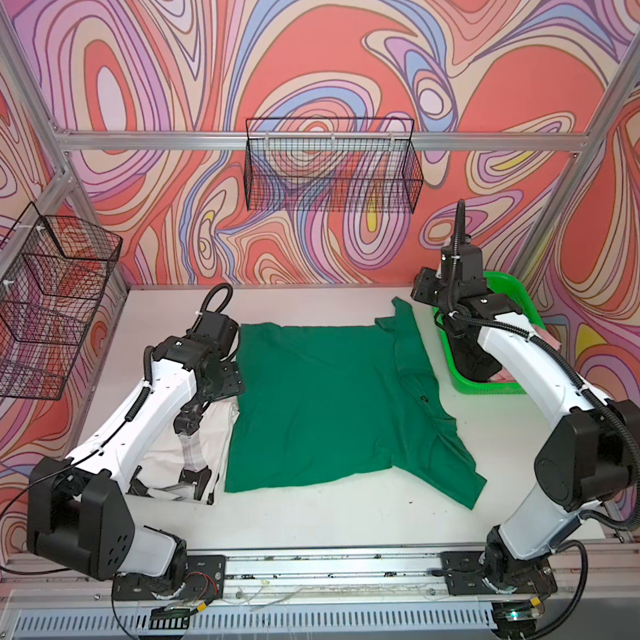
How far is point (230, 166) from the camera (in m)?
0.996
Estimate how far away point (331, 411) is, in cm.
96.2
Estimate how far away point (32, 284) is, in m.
0.810
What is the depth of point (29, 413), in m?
0.845
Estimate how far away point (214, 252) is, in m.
1.192
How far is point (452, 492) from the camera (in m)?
0.842
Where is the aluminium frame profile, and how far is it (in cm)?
(63, 163), 93.8 cm
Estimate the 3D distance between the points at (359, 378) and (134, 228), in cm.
73.2
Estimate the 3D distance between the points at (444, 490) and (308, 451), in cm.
29.5
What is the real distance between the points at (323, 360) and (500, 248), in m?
0.631
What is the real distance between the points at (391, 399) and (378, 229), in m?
0.483
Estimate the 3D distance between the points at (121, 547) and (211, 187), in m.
0.838
